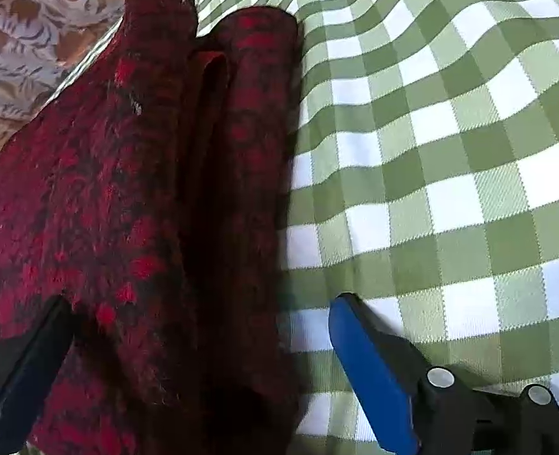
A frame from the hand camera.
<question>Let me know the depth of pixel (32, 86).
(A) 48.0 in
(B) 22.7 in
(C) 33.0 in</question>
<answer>(B)</answer>
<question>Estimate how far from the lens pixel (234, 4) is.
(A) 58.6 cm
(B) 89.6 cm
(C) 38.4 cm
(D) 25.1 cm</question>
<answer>(D)</answer>
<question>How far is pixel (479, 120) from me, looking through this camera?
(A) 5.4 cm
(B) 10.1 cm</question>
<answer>(B)</answer>
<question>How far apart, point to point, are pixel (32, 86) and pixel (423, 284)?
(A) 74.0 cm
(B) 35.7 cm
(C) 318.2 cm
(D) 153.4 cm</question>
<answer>(A)</answer>
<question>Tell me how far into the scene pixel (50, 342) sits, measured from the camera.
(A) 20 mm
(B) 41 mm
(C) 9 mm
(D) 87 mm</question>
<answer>(D)</answer>
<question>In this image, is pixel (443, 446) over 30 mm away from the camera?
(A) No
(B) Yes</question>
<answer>(B)</answer>
